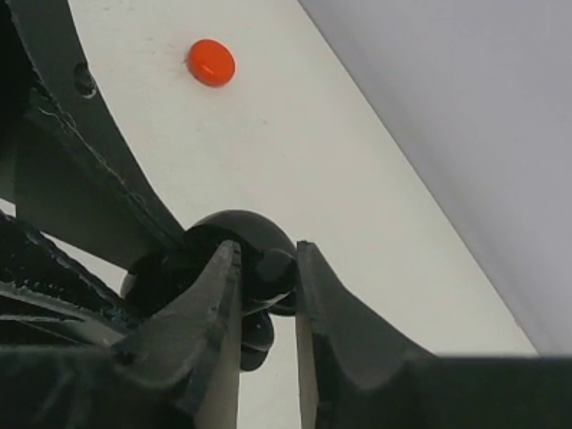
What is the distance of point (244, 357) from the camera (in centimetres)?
16.7

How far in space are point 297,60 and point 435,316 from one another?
0.322 metres

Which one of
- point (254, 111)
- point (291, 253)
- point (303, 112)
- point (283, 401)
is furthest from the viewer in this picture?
point (303, 112)

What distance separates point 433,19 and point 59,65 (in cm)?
57.4

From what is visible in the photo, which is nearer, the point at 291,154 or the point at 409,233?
the point at 291,154

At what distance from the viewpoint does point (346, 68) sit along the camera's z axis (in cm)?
71.3

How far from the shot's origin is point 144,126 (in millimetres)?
477

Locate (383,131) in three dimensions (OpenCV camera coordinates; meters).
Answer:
(0.119, -0.102, 0.681)

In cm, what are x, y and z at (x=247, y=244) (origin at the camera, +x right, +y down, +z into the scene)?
(-1.1, 0.8, 15.2)

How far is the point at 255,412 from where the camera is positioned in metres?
0.428

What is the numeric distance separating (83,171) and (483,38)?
556 mm

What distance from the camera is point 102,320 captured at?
143mm

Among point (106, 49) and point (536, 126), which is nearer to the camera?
point (106, 49)

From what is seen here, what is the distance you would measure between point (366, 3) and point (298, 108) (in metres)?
0.175

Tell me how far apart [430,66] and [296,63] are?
158 mm

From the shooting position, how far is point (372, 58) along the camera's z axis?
27.22 inches

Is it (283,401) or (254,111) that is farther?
(254,111)

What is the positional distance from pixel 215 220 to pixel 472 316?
53.3 centimetres

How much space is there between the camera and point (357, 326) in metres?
0.090

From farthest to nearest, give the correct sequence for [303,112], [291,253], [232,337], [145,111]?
[303,112]
[145,111]
[291,253]
[232,337]

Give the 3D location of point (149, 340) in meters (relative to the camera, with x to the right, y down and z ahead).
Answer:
(-0.020, 0.019, 0.083)

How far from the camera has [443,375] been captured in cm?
3.4

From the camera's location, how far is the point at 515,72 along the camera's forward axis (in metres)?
0.592
